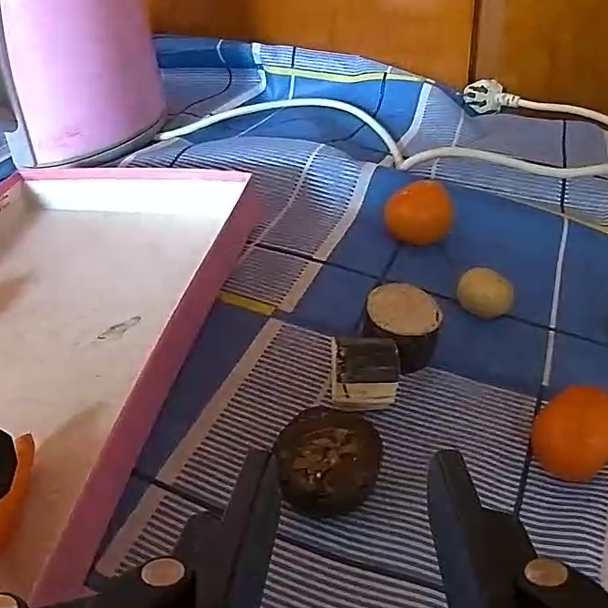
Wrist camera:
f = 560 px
If the pale small fruit @ (486,291) and the pink electric kettle swapped places, on which side of the pale small fruit @ (486,291) would the pink electric kettle then be in the image, right or left?
A. left B. right
Answer: B
If you counted objects on each side of the photo's vertical midline, which side's count, right or left, would leave out the pink electric kettle?
A. left B. right
Answer: B
A rangefinder aimed at the pink electric kettle accidentally measured the dark round fruit @ (329,459) instead. Is the resulting reading for the pink electric kettle too high or too low?
A. too high B. too low
Answer: B
If you scanned the image starting at its right edge, which would you reach last, the dark round fruit @ (329,459) or the pale small fruit @ (486,291)?
A. the pale small fruit B. the dark round fruit
Answer: B
